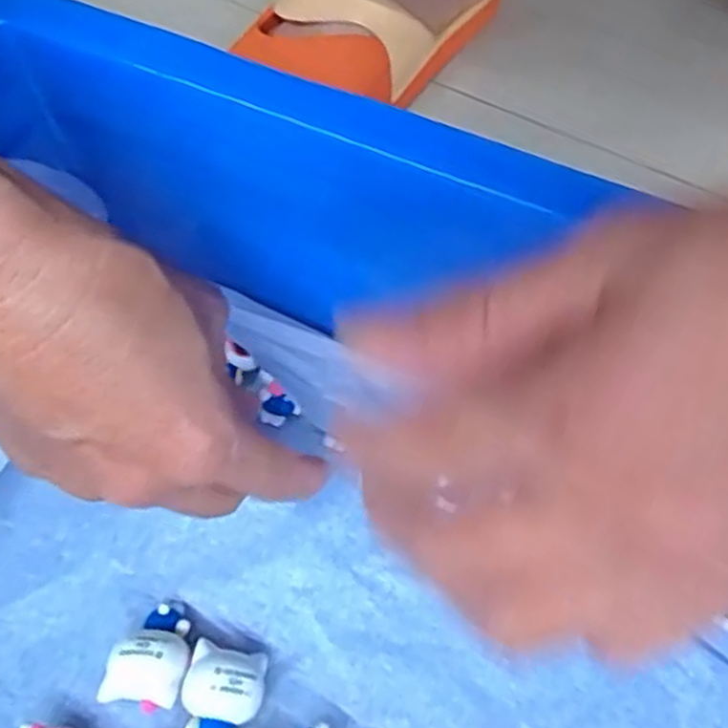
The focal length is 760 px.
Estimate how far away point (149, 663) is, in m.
0.249
